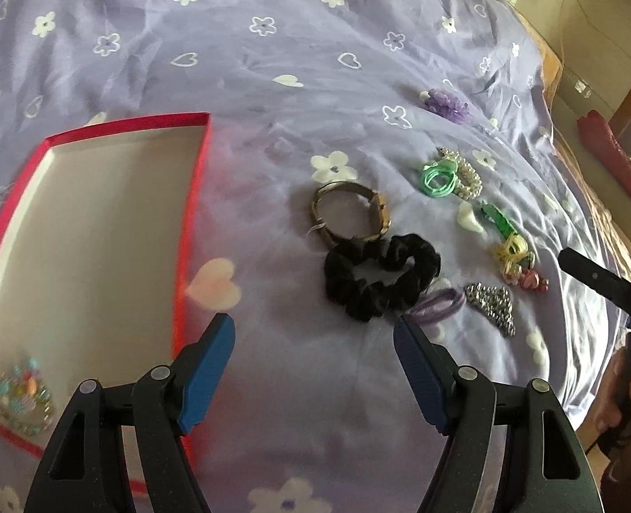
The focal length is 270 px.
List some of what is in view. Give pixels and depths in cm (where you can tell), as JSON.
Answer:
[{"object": "lilac bedspread", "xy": [282, 57], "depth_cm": 31.3}, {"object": "wooden floor", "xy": [584, 12]}]

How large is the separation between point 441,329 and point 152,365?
195mm

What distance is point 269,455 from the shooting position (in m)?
0.123

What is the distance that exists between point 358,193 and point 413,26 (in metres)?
0.424

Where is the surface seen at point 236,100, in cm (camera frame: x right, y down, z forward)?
(-8.6, -16.9, 25.6)

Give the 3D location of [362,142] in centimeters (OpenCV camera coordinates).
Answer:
(4.8, -11.6, 26.2)

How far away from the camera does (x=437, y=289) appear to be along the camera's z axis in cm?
18.4

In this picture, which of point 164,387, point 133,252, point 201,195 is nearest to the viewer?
point 164,387

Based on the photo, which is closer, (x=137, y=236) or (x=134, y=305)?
(x=134, y=305)

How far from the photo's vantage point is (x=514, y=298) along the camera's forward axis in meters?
0.213

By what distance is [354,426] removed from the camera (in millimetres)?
138

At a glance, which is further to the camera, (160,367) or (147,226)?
(147,226)

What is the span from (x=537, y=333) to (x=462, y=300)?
0.118 m

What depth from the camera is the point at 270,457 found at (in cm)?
12.2

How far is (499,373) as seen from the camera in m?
0.165

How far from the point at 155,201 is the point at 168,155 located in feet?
0.173

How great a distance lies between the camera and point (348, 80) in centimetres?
32.6

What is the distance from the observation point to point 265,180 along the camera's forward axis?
22.1 cm
